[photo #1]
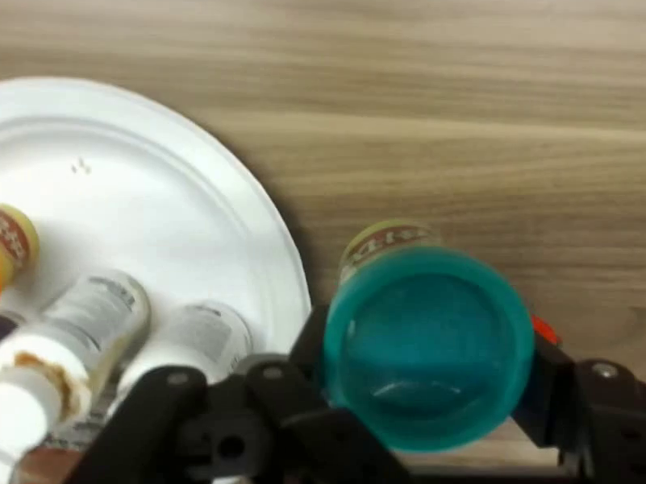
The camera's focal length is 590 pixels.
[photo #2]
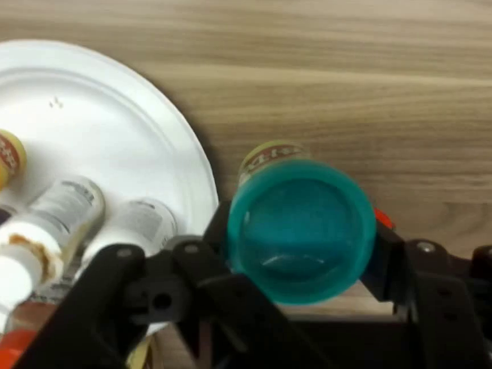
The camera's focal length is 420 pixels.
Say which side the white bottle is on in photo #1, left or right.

left

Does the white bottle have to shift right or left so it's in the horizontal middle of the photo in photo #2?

right

